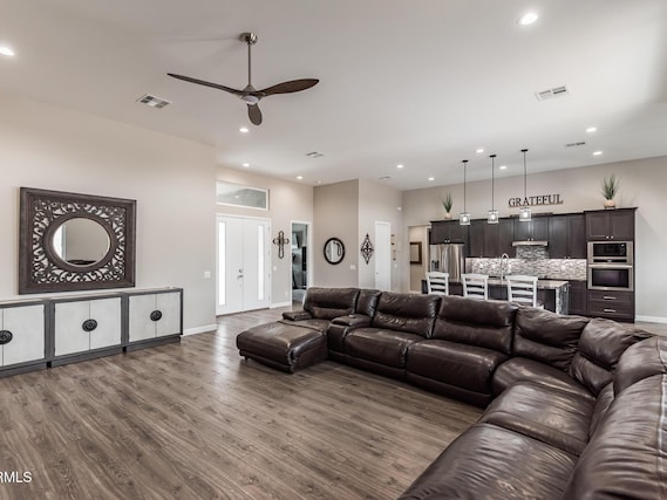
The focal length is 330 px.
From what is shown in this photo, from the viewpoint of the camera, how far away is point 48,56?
10.6ft

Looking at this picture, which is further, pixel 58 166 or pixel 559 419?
pixel 58 166

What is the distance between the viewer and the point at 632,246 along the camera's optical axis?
6947mm

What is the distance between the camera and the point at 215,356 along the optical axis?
462 cm

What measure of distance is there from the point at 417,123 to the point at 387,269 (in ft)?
17.8

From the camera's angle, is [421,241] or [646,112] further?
[421,241]

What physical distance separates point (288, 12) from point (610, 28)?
2811mm

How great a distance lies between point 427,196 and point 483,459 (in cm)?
931

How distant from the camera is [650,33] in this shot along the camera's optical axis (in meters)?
3.05

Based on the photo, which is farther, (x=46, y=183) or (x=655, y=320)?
(x=655, y=320)

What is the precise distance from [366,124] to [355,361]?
350cm

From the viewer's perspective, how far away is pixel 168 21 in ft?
9.15

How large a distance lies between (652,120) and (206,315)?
25.8ft

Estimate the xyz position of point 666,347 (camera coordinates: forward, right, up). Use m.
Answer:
(2.00, 1.95, -0.57)

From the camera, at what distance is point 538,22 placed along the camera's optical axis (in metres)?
2.89

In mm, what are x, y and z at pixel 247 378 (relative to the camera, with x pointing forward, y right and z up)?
(3806, -1004, -1506)

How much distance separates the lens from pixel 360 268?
879 centimetres

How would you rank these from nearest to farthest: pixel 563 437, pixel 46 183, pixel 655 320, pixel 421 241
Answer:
pixel 563 437, pixel 46 183, pixel 655 320, pixel 421 241

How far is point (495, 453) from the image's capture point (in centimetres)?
163

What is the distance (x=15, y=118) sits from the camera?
406cm

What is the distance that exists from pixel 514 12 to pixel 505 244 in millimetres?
6603

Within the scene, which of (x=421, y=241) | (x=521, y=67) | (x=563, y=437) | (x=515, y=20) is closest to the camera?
(x=563, y=437)

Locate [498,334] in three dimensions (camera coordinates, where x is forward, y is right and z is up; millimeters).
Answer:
(3506, 1723, -884)
